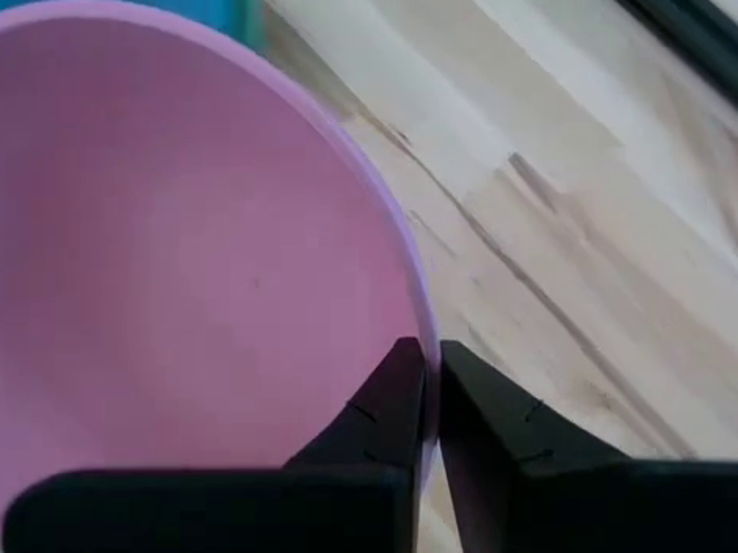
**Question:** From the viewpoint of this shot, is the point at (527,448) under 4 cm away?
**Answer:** no

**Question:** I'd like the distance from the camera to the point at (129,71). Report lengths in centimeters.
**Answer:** 11 cm

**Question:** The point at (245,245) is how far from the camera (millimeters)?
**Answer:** 140 mm

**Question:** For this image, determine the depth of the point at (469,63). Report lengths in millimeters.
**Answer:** 313 mm

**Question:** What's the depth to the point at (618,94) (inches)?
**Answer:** 12 in

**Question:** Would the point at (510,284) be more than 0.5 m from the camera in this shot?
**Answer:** no

